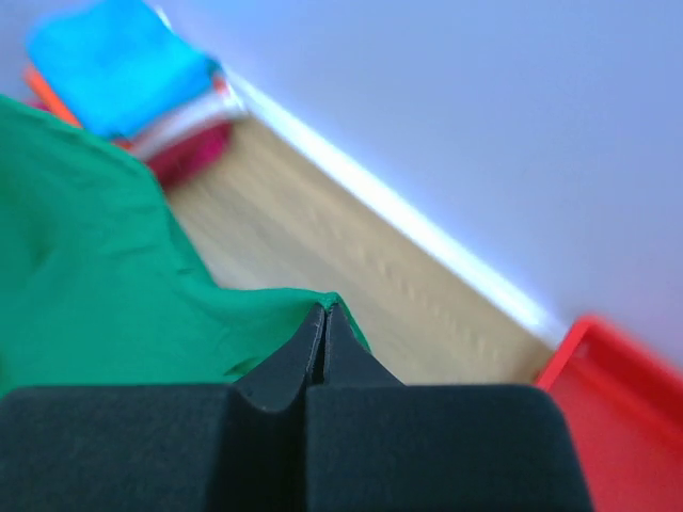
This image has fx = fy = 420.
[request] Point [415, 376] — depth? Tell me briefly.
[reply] Approximately 51 centimeters.
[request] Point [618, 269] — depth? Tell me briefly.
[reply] Approximately 40 centimeters.
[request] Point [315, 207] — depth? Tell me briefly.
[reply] Approximately 61 centimeters.
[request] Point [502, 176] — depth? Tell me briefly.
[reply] Approximately 43 centimeters.
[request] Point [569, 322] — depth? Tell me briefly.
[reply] Approximately 52 centimeters.
